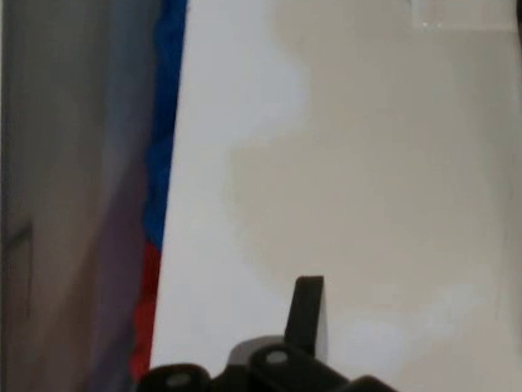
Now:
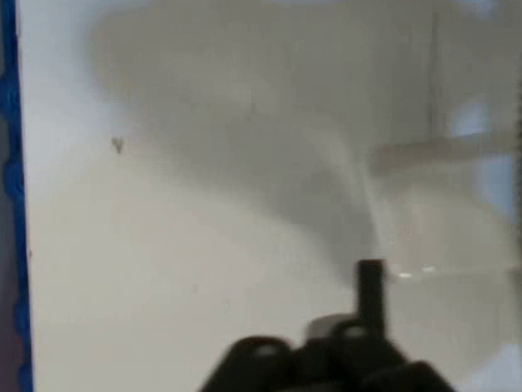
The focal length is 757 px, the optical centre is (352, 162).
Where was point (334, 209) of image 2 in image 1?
out of view
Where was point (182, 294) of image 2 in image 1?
[290, 49]
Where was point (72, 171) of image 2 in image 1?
out of view
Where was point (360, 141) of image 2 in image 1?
out of view
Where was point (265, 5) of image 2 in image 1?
out of view
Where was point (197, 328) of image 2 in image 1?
[298, 78]
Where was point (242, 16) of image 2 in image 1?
out of view
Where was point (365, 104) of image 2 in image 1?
out of view
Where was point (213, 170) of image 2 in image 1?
out of view
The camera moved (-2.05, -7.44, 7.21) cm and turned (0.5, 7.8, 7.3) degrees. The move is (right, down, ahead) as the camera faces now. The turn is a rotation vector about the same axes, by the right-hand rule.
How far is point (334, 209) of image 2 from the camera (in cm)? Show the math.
In image 1: out of view, so can't triangulate
Estimated depth ≈ 20.5 cm
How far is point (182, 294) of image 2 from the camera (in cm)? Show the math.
In image 1: (290, 49)
Lens distortion: small
With the camera's turn undone = (290, 49) rotated by (-0.5, -7.8, -7.3) degrees = (171, 69)
Disparity in y = 69 - 294 = -225 px
Pixels from centre = 69 - 162 = -93 px
Depth = (focal length · move down - pixels from centre · move ahead) / disparity = (757 · (-7.44) - (-93) · 7.21) / (-225) = (-5632.08 - (-670.53)) / (-225) = -4961.55 / (-225) = 22.1 cm
